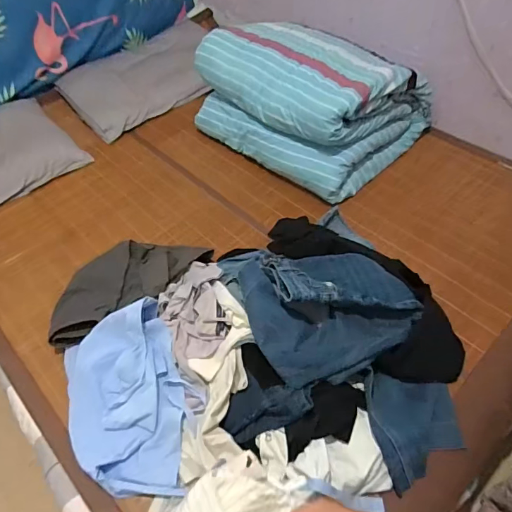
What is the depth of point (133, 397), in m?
0.821
